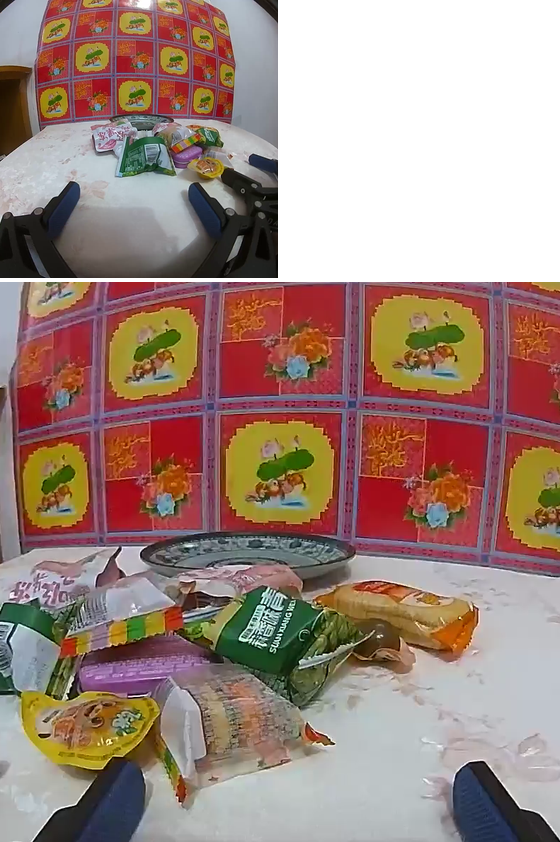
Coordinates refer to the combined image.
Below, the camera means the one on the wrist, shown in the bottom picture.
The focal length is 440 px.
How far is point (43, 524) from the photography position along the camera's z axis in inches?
20.78

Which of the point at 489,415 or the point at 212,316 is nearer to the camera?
the point at 489,415

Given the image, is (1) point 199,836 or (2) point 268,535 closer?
(1) point 199,836

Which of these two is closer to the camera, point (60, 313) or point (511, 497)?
point (511, 497)

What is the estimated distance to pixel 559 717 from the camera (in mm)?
141

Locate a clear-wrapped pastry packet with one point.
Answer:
(232, 727)

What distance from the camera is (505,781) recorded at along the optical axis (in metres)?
0.110

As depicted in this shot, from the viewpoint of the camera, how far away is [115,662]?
15.5 centimetres

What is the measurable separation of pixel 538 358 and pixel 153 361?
410 millimetres

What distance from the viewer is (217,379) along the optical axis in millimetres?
441

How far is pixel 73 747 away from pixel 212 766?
0.044m

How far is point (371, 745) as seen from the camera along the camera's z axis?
13.3 cm

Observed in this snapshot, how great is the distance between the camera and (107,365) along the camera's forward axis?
1.512 feet

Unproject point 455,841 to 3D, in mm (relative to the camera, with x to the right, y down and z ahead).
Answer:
(46, 71, 89)

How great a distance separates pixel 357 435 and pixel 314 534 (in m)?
0.114

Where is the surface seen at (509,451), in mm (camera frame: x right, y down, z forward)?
(229, -124, 393)

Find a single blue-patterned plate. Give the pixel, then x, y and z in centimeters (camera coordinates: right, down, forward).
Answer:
(189, 553), at (-8.5, -0.9, 40.4)

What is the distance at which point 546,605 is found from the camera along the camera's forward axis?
27.6 centimetres

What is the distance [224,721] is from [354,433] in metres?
0.368
